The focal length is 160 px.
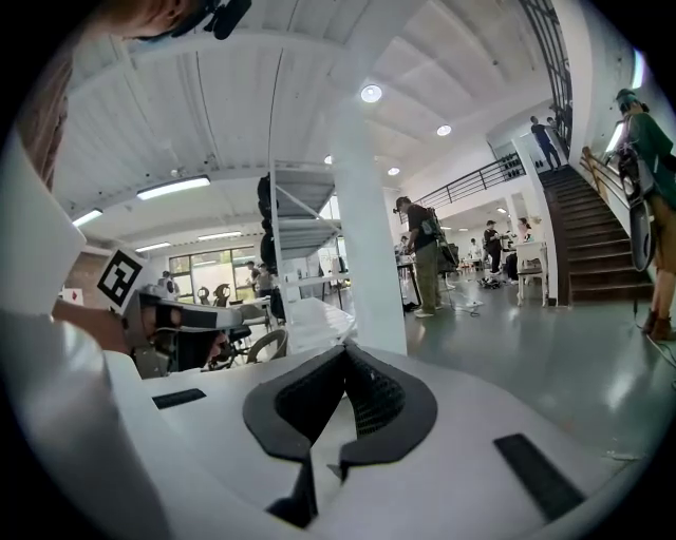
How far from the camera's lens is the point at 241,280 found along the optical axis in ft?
16.568

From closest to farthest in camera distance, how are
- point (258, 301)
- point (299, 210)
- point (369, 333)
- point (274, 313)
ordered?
1. point (369, 333)
2. point (274, 313)
3. point (299, 210)
4. point (258, 301)

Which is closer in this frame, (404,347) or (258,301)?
(404,347)

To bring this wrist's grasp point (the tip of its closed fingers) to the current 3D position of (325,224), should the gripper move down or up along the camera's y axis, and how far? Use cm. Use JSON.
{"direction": "up", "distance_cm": 36.5}

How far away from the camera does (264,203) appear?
0.966 meters

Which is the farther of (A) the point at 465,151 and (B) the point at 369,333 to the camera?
(A) the point at 465,151

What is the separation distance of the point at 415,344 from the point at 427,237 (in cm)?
127.8

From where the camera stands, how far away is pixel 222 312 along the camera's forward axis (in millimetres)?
144

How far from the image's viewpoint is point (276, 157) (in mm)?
1967

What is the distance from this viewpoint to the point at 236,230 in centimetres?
384.9

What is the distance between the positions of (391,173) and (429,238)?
6.064 meters

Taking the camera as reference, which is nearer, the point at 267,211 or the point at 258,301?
the point at 267,211

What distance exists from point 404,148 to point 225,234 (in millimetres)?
6598

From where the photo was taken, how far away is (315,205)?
1.708 meters

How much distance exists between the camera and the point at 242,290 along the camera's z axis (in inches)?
199.42

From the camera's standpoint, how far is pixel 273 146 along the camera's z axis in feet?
5.682

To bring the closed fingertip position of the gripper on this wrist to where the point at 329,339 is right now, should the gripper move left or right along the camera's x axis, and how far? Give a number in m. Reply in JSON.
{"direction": "left", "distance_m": 0.103}

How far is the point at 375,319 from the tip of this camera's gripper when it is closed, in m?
0.876

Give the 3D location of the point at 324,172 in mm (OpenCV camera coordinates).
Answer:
(-156, -752, 1130)

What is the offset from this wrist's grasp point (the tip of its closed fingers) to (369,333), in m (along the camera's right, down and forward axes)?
(0.156, 0.349, 0.823)

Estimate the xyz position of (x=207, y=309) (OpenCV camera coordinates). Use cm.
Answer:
(-14.6, 4.4, 13.6)

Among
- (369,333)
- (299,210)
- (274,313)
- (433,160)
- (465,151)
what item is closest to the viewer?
(369,333)

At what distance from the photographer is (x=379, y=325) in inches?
36.59

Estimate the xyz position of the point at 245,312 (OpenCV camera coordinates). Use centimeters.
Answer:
(-155.7, 69.8, 222.2)

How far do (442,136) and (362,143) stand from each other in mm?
6030

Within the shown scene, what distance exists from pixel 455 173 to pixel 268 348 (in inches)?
293.15

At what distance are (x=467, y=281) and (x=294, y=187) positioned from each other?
176.08 inches
